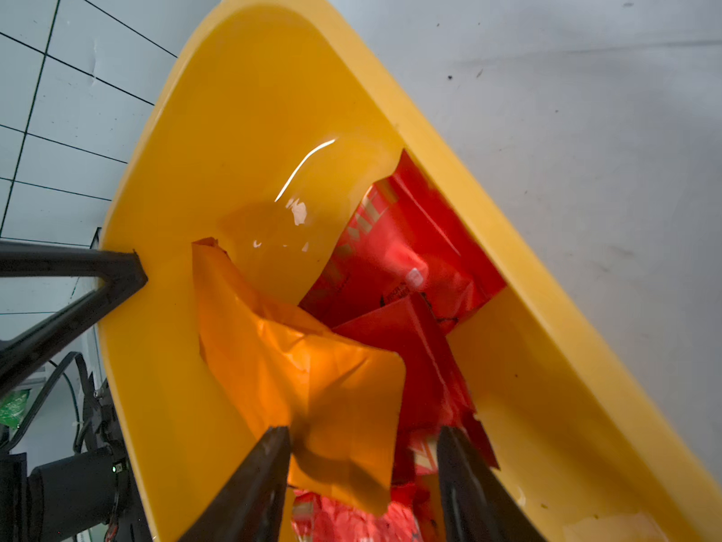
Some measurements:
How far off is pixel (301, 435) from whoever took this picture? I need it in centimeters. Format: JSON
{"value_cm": 8.5}
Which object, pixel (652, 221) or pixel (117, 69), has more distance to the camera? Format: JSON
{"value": "pixel (117, 69)"}
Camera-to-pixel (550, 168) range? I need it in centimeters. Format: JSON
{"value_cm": 11.8}
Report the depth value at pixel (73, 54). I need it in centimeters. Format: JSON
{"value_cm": 29.1}
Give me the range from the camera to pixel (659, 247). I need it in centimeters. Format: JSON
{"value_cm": 9.8}
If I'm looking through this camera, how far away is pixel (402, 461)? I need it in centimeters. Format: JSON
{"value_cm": 9.4}
